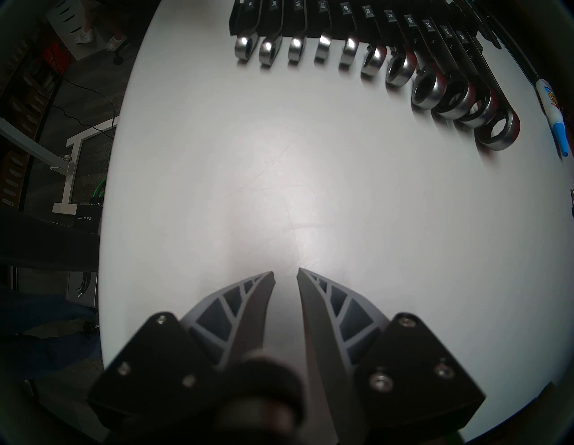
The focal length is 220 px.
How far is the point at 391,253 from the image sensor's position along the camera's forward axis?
0.12 m

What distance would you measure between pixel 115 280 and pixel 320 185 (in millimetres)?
134

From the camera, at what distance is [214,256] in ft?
0.39

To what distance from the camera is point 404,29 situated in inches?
5.61

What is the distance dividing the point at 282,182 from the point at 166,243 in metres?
0.08

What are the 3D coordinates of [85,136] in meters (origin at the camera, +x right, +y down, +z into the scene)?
(-1.209, -0.517, 1.117)

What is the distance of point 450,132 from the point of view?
139mm

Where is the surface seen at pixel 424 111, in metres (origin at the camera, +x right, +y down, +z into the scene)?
(0.103, -0.079, 0.143)

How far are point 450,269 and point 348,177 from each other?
0.08 metres

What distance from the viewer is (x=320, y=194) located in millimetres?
128

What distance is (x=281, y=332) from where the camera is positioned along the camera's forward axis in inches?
4.33

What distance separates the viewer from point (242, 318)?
0.08 metres

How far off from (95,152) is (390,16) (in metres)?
1.54

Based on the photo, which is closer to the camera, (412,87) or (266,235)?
(266,235)

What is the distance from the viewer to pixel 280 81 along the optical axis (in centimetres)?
14.7

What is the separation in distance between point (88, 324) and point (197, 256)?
111.8 centimetres

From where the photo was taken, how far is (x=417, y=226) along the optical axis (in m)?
0.12

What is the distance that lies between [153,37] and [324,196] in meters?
0.21

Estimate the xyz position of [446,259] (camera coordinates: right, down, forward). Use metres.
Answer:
(0.097, 0.023, 0.119)

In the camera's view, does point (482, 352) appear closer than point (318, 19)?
Yes
